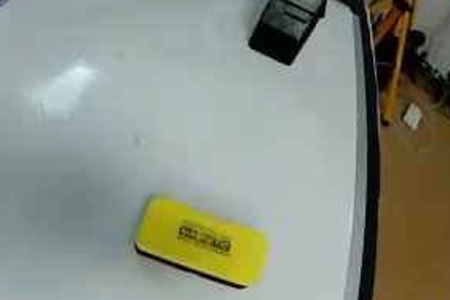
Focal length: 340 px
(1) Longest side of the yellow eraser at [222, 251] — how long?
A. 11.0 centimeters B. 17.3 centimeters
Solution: A
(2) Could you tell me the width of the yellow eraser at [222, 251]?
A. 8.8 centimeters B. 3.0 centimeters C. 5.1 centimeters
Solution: C
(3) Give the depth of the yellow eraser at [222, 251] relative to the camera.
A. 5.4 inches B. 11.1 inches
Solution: B
